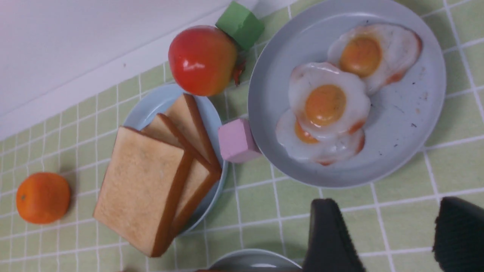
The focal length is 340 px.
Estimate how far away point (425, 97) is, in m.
0.295
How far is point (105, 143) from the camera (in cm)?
51.6
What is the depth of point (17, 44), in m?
0.488
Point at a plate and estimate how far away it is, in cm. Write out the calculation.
Position in the image: (407, 102)
Endpoints: (248, 93), (444, 93)
Size in the image = 444 − 248 = 196 px
Physical size ≈ 18.4 cm
Depth = focal length × physical size / size in the image = 340 × 18.4 / 196 = 31.9 cm
